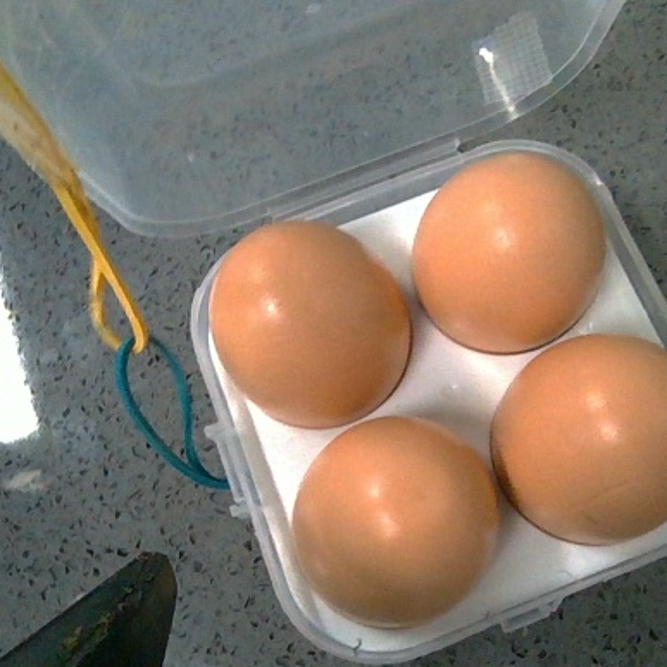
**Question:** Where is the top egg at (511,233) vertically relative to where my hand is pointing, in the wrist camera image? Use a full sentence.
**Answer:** Looking through the wrist camera, the vertical separation between the gripper's forward line and the top egg at (511,233) is 36 mm up.

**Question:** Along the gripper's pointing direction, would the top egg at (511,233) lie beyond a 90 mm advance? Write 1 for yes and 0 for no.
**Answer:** 0

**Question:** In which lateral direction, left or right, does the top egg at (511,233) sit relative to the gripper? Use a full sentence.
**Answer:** In the photo, the top egg at (511,233) is found to the right of the gripper.

